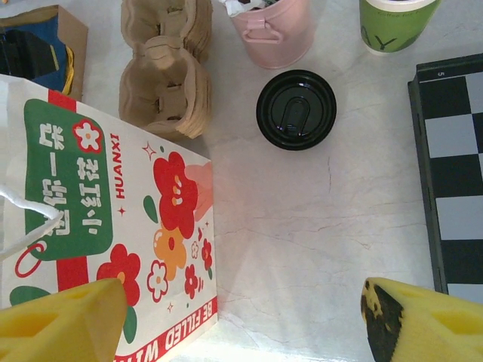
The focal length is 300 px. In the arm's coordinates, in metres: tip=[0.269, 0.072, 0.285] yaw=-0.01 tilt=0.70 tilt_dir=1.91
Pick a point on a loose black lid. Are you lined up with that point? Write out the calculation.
Loose black lid: pixel (296, 109)
Spot straight below the gripper: (306, 253)
Error right in the image ≈ -0.002 m
Error up in the image ≈ 0.168 m
Image right, in the arm's axes = (cos(yaw), sin(yaw)) = (cos(-0.01), sin(-0.01)) = (1.000, -0.010)
Image up, in the arm's axes = (-sin(yaw), cos(yaw)) = (0.010, 1.000)
Move = error right × image right + error up × image up = -0.002 × (1.000, -0.010) + 0.168 × (0.010, 1.000) = (0.000, 0.168) m
Target = tip + move = (0.269, 0.072) + (0.000, 0.168) = (0.269, 0.240) m
Length of the move = √(0.000² + 0.168²) = 0.168 m
Lined up (within 0.02 m)? 0.168 ≥ 0.02, so no
